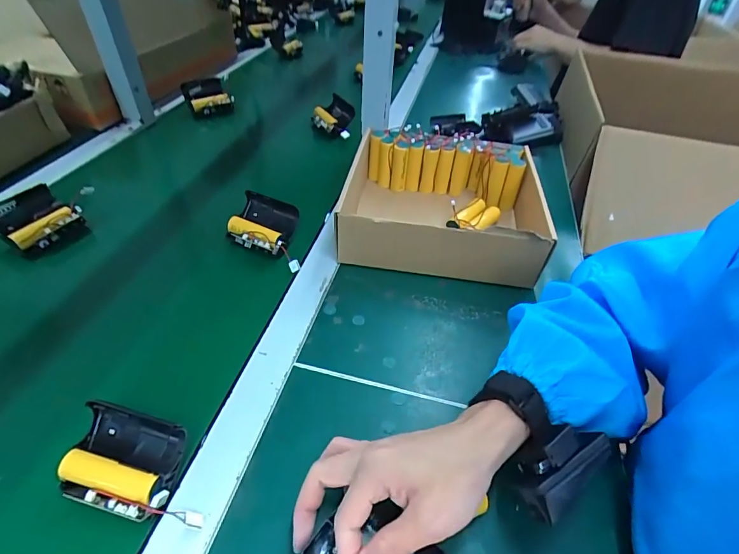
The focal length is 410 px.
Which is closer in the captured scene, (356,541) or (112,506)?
(356,541)

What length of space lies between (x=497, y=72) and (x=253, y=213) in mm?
847

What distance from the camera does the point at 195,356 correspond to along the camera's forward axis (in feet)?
2.913

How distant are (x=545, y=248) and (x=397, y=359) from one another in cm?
19.7

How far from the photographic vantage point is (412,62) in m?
1.066

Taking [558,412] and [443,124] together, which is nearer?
[558,412]

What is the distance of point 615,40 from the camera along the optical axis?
829 millimetres

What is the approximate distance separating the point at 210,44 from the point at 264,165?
1.140ft

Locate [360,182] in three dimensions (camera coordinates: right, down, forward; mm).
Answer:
(-14, -146, 626)

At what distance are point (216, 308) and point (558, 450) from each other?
30.18 inches

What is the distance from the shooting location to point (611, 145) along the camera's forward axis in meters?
0.546

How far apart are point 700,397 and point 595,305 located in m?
0.099

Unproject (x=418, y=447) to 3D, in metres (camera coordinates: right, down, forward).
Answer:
(0.031, 0.108, 0.256)

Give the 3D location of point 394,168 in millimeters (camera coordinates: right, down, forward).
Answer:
(36, -158, 588)

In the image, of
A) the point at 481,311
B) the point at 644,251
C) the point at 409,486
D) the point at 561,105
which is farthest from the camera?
the point at 561,105

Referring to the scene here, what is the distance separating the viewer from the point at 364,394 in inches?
14.81

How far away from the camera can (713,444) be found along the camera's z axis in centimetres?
22.4

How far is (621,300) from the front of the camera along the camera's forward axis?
0.323 m

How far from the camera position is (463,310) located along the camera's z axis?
451 mm

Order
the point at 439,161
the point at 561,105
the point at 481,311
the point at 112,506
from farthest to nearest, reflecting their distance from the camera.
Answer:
the point at 561,105 → the point at 439,161 → the point at 481,311 → the point at 112,506

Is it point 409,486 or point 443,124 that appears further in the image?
point 443,124

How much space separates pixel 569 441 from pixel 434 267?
0.244m

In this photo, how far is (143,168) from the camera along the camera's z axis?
78.1 centimetres
